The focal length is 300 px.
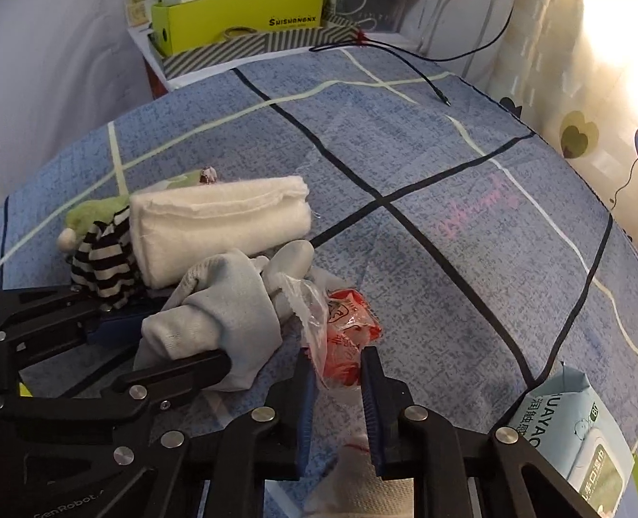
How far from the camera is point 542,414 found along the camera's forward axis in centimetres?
10.9

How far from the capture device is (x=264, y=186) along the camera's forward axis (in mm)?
150

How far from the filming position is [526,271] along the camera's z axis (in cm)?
18.8

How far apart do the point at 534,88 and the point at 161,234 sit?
48.1cm

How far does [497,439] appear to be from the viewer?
56 millimetres

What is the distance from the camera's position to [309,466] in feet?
0.391

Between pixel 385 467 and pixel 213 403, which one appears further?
pixel 213 403

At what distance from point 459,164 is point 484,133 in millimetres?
91

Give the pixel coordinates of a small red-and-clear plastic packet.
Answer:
[340, 343]

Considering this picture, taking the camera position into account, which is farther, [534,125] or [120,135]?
[534,125]

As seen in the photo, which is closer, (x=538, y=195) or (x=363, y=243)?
(x=363, y=243)

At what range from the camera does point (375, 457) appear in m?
0.066

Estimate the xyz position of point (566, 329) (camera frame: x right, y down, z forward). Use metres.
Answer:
(0.190, 0.051, 0.166)

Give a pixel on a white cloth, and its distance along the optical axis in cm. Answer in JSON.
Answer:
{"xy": [220, 231], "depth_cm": 13.7}

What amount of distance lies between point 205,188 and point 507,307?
19.5cm

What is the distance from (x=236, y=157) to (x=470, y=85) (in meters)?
0.371

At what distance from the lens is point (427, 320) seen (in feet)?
0.534

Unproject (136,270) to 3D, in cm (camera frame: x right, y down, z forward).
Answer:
(-9.3, 0.4, 13.1)

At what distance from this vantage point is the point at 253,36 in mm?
326

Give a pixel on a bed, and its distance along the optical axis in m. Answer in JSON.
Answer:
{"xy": [457, 260], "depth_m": 0.185}
